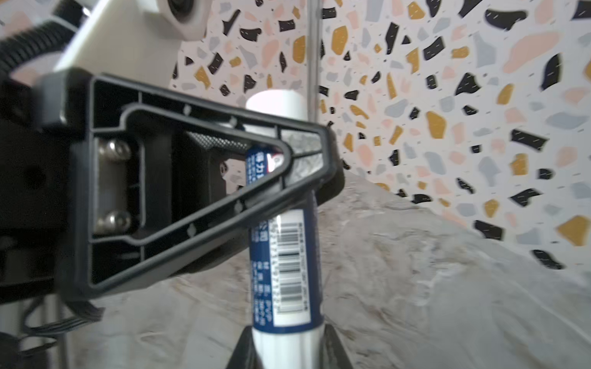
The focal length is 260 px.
Which sits in front relative to the camera, the spot at pixel (307, 60) or the spot at pixel (380, 316)? Reply in plain English.
Answer: When the spot at pixel (307, 60) and the spot at pixel (380, 316) are compared by distance to the camera, the closer is the spot at pixel (380, 316).
How far is the spot at pixel (562, 322) from me, looking through this camera, in millimeters? Reply in plain English.
Answer: The spot at pixel (562, 322) sits 397 mm from the camera.
Could you estimate how far the spot at pixel (266, 162) is from the camera, in millimeters? Reply in plain English.
Answer: Seen from the camera, the spot at pixel (266, 162) lies at a depth of 81 mm.
What's the depth of the spot at pixel (183, 358) in this frame, in millimeters? Reply in plain English.
Answer: The spot at pixel (183, 358) sits 367 mm from the camera.
